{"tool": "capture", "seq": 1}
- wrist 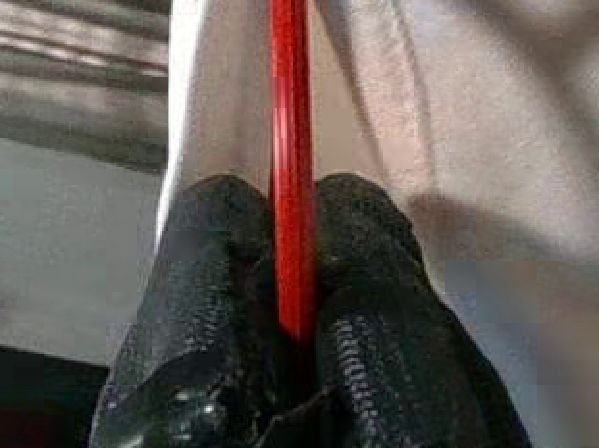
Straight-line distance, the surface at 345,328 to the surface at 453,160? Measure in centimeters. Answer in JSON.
{"estimate_cm": 4.9}

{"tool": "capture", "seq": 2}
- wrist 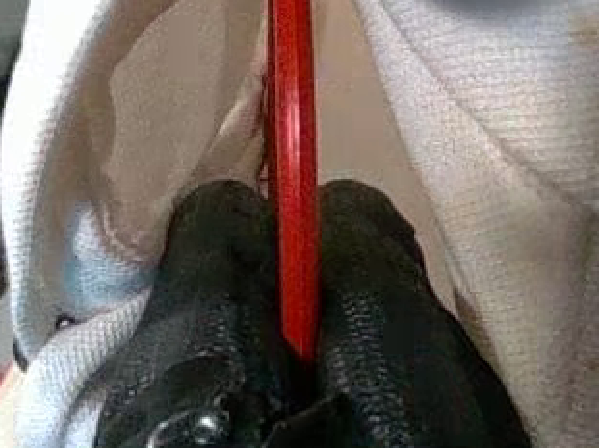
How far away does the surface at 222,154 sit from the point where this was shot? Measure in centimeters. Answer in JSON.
{"estimate_cm": 10.2}

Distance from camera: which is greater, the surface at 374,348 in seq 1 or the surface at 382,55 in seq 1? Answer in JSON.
{"estimate": "surface at 382,55 in seq 1"}

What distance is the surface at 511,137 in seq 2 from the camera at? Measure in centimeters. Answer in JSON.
{"estimate_cm": 7.1}

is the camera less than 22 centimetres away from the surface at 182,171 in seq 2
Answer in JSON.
{"estimate": true}

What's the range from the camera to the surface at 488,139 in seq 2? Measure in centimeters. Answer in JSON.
{"estimate_cm": 7.3}

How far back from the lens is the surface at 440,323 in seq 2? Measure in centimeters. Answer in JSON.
{"estimate_cm": 6.6}

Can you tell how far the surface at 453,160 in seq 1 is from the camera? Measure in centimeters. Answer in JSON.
{"estimate_cm": 10.9}

